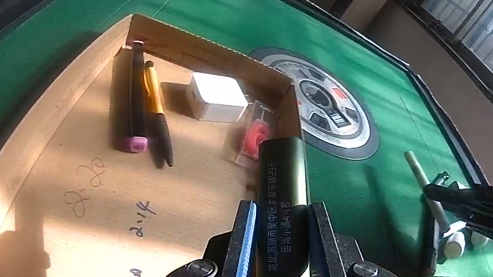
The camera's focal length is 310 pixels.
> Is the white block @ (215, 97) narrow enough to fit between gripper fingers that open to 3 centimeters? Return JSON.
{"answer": false}
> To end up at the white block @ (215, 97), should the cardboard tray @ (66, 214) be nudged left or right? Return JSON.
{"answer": "right"}
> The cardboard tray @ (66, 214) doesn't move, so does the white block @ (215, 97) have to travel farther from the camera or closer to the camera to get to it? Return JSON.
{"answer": "closer"}
